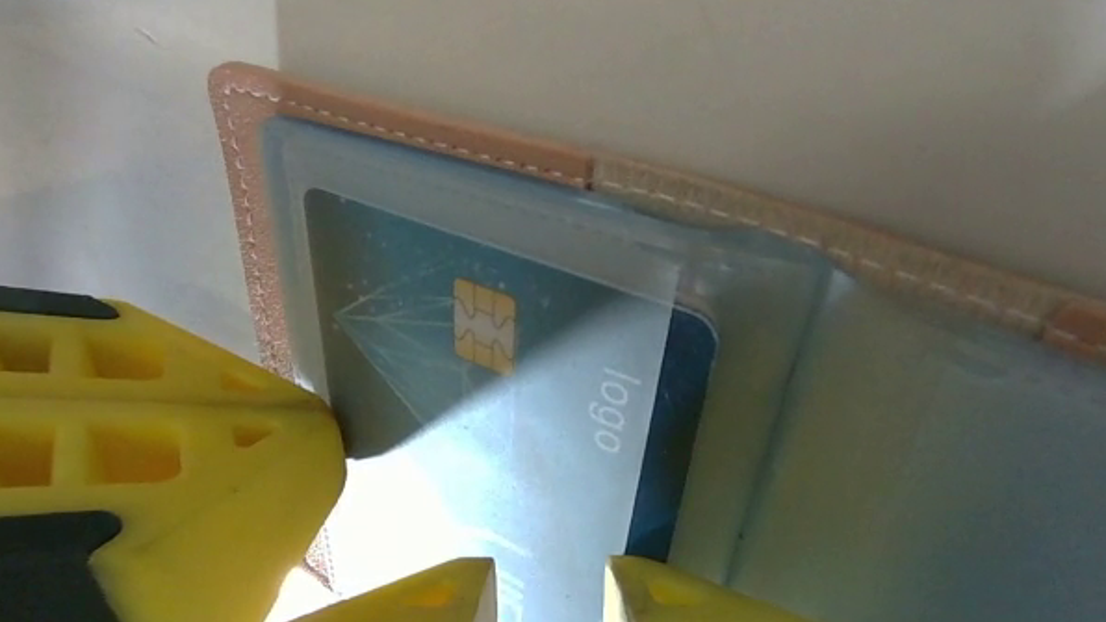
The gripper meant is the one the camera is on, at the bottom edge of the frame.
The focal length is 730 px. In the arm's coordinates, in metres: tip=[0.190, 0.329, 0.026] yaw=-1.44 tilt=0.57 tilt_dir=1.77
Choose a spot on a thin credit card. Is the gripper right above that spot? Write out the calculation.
Thin credit card: pixel (518, 398)
Going straight down, the gripper lands at: (580, 558)
Error right in the image ≈ -0.009 m
Error up in the image ≈ 0.022 m
Image right, in the arm's axes = (cos(yaw), sin(yaw)) = (cos(-1.44), sin(-1.44)) = (0.130, -0.991)
Image up, in the arm's axes = (-sin(yaw), cos(yaw)) = (0.991, 0.130)
Move = error right × image right + error up × image up = -0.009 × (0.130, -0.991) + 0.022 × (0.991, 0.130) = (0.021, 0.012) m
Goal = tip + move = (0.190, 0.329) + (0.021, 0.012) = (0.211, 0.341) m
Length of the move = √(0.021² + 0.012²) = 0.024 m
Lined up (within 0.02 m)? 0.024 ≥ 0.02, so no
